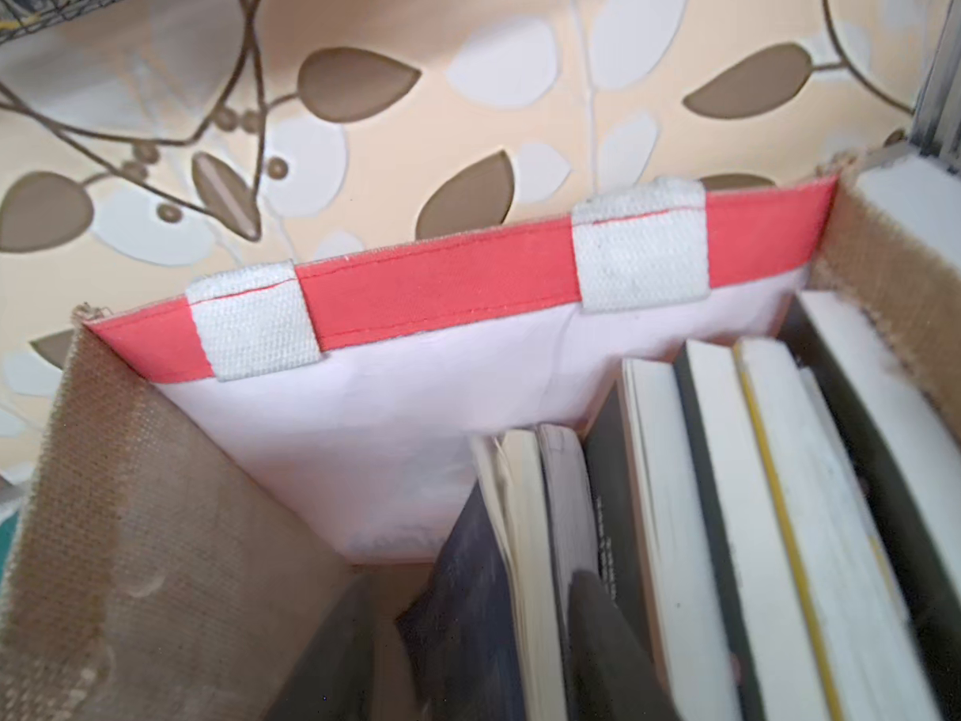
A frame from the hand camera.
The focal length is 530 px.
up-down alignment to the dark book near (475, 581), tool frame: 92 millimeters down
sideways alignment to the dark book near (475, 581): 5 millimeters to the right
